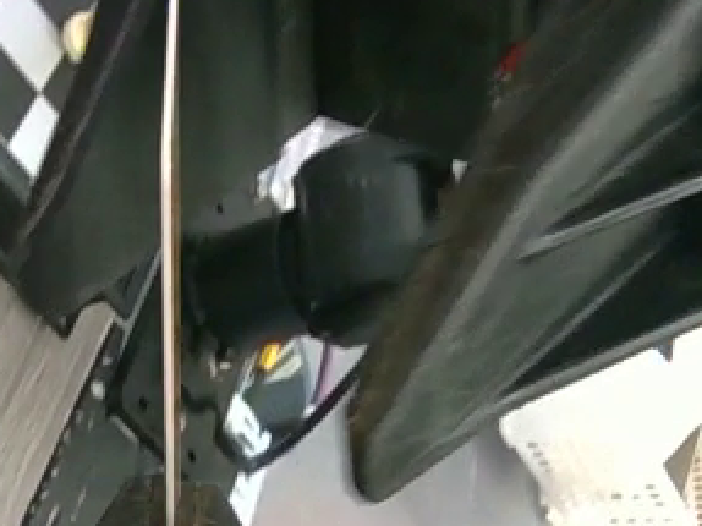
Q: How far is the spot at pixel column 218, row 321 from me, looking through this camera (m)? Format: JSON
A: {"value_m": 0.520}
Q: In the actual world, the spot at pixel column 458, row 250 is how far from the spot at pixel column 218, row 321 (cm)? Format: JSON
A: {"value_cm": 39.9}
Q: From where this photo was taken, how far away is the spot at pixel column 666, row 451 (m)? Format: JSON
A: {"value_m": 0.833}
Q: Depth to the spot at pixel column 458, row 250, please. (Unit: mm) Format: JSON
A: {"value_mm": 130}
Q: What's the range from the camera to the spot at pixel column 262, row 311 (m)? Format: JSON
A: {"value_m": 0.511}
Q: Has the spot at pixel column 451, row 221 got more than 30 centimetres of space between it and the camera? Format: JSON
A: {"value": false}
